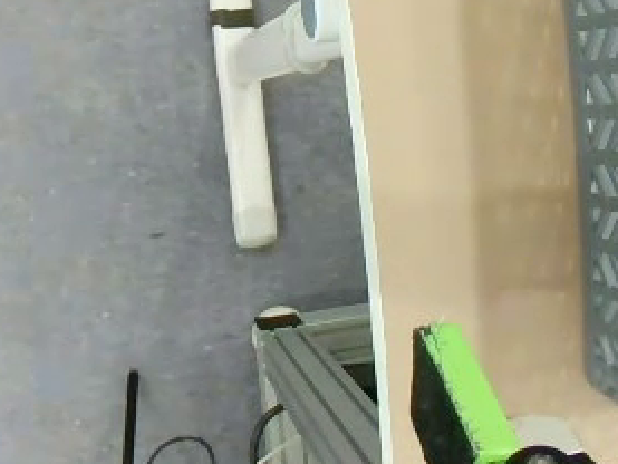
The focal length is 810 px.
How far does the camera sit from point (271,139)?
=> 117.7 cm.
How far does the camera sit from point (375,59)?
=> 28.9 cm.
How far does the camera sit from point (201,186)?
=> 116.2 cm.
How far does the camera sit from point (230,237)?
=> 118.5 cm.
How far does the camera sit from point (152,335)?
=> 118.3 cm.
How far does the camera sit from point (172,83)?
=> 112.7 cm.
